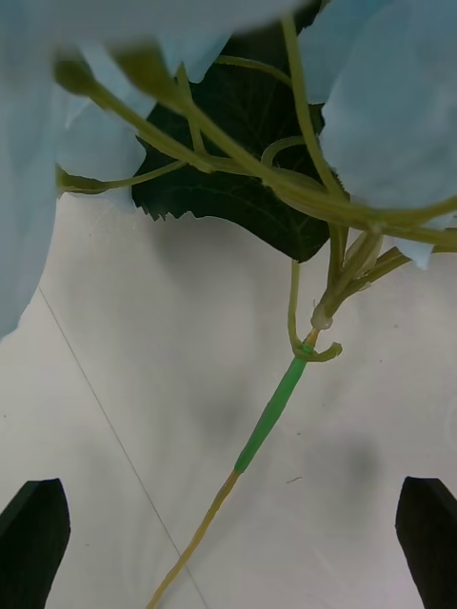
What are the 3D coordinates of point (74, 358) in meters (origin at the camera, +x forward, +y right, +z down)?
(0.147, -0.059, 0.021)

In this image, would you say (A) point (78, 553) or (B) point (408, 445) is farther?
(A) point (78, 553)

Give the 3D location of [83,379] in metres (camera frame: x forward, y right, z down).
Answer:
(0.148, -0.056, 0.029)

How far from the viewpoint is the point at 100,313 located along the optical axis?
140 millimetres

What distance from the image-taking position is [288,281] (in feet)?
0.393

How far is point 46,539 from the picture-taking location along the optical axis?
0.087 metres

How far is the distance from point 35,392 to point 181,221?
0.097 metres

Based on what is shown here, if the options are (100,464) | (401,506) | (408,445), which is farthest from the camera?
(100,464)

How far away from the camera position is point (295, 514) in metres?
0.140

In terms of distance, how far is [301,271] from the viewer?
4.66 inches

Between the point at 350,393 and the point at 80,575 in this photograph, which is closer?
the point at 350,393

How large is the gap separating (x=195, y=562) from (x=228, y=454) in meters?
0.058

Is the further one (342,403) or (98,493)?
(98,493)

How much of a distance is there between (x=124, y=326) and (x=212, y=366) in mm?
36

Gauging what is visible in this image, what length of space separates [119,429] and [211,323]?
0.062 m

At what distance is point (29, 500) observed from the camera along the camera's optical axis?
84 mm

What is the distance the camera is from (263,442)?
13.6 centimetres

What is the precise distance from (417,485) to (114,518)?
13.0 centimetres

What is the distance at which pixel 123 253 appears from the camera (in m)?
0.131

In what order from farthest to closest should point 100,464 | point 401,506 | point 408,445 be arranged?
point 100,464
point 408,445
point 401,506

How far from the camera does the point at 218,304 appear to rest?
128 millimetres

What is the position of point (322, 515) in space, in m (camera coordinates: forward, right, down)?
(0.137, 0.037, 0.078)

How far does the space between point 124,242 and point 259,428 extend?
8.2cm
